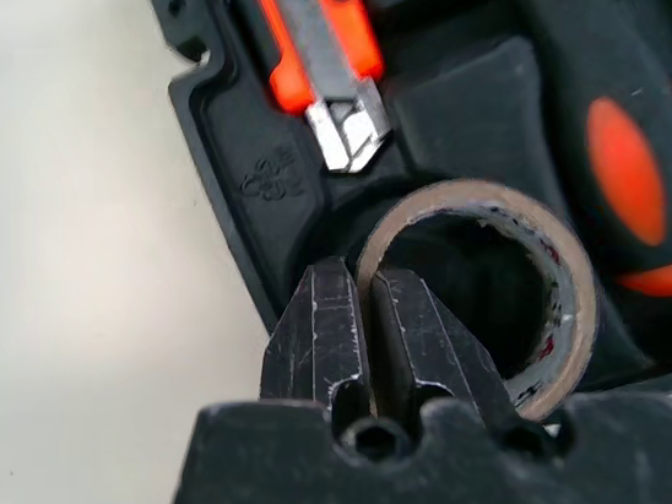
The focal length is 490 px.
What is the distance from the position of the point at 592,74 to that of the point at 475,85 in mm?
26

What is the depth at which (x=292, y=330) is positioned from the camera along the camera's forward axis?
0.247ft

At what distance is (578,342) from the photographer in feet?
0.329

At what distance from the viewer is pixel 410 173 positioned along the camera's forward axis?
12.1cm

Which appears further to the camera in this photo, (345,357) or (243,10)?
(243,10)

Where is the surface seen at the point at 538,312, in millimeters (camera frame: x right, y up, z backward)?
(48, -14, -115)

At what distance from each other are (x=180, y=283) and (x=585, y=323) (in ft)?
0.370

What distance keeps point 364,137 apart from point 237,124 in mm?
33

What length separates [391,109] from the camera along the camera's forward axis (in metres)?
0.124

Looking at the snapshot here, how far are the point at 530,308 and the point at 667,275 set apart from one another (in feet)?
0.097

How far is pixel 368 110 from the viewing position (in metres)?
0.124

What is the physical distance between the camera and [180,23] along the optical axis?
4.96 inches

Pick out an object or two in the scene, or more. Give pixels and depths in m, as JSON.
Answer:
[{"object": "small tape roll", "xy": [514, 302], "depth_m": 0.115}]

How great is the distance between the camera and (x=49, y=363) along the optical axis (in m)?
0.156

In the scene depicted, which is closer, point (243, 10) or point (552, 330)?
point (552, 330)

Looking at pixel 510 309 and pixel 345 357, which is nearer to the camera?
pixel 345 357

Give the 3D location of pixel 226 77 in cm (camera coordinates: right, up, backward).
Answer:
(-2.9, 4.6, -12.6)

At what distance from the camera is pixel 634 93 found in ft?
0.357
